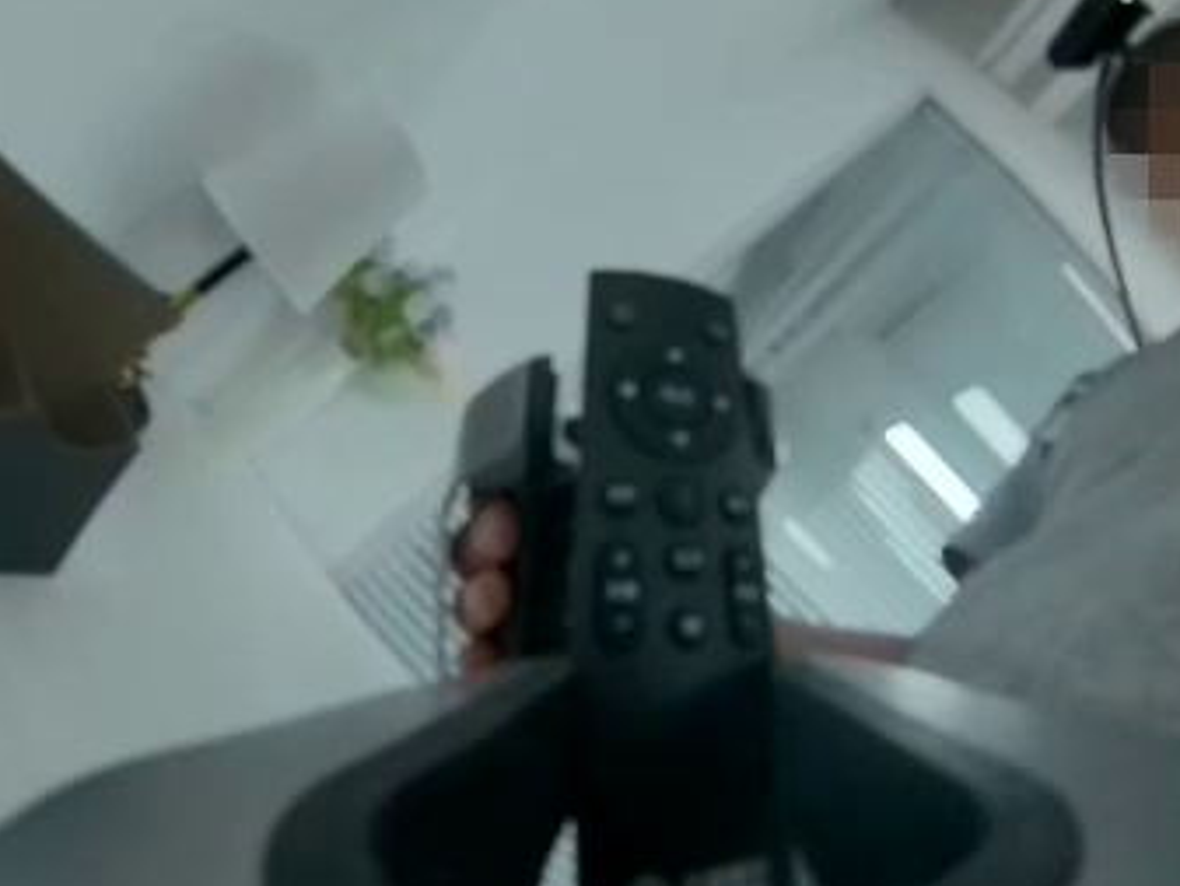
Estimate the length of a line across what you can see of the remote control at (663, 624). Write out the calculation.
True size ≈ 4.0 cm
Edge pixels: (567, 629), (770, 619)
Size in pixels = √((770 - 567)² + (629 - 619)²) = 203 px
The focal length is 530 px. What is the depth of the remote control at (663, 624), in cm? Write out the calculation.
Depth = focal length · true size / size in pixels = 530 · 4.0 / 203 = 10.4 cm
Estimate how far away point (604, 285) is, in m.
0.13
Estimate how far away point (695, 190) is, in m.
0.92
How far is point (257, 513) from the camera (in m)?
0.55
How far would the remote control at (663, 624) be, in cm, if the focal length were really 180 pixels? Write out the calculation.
Depth = focal length · true size / size in pixels = 180 · 4.0 / 203 = 3.5 cm
